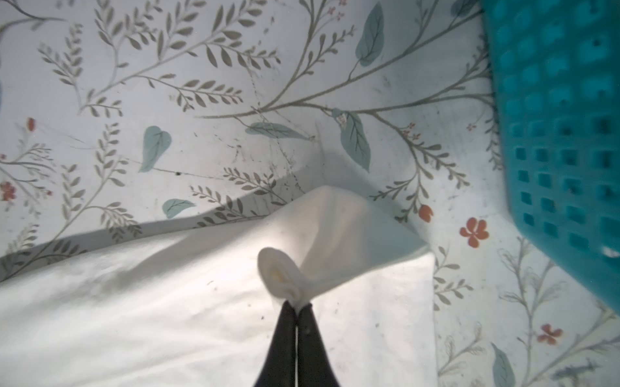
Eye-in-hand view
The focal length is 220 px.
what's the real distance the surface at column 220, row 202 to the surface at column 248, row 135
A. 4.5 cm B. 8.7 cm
A
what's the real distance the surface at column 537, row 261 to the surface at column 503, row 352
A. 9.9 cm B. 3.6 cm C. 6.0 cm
C
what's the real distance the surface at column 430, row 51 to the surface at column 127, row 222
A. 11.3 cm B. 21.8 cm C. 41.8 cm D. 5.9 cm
B
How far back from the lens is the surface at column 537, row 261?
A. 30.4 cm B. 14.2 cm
B
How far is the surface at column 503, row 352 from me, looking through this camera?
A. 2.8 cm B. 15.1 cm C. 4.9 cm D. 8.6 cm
B
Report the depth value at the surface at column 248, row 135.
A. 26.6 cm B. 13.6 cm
B
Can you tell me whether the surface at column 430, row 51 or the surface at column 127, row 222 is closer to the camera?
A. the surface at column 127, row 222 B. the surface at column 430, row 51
B
